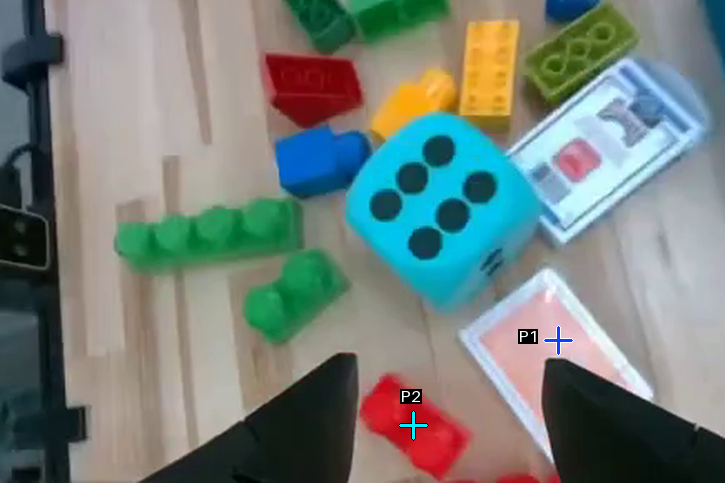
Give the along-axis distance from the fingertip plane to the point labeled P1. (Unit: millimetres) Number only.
181
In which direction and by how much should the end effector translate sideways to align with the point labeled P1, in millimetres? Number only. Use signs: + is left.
-79
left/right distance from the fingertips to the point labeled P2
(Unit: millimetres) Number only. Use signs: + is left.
+4
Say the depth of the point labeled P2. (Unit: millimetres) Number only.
313
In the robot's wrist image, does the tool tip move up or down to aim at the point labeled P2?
down
